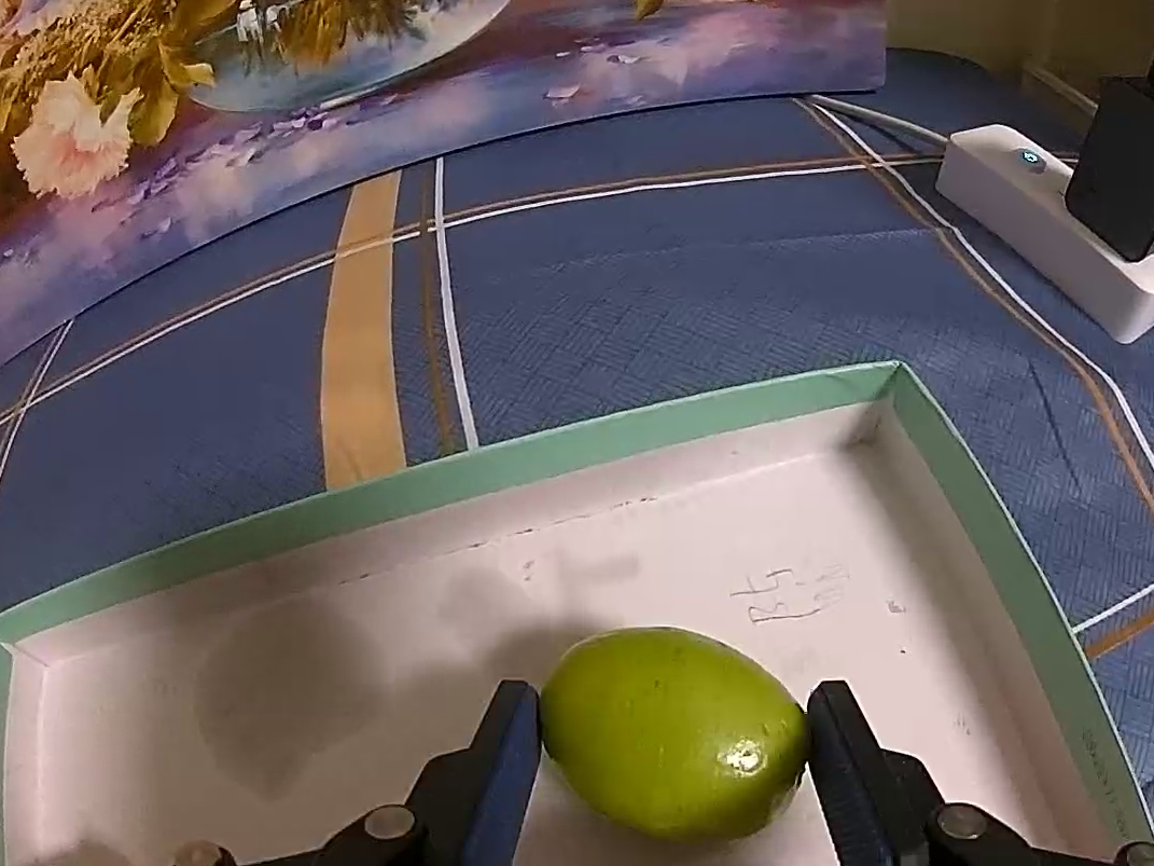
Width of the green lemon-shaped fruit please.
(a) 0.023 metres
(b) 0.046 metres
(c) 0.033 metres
(b) 0.046 metres
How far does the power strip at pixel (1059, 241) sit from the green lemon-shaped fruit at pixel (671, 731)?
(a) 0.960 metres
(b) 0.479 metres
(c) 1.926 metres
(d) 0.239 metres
(d) 0.239 metres
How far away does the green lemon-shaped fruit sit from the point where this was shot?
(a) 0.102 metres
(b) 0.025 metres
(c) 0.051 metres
(a) 0.102 metres
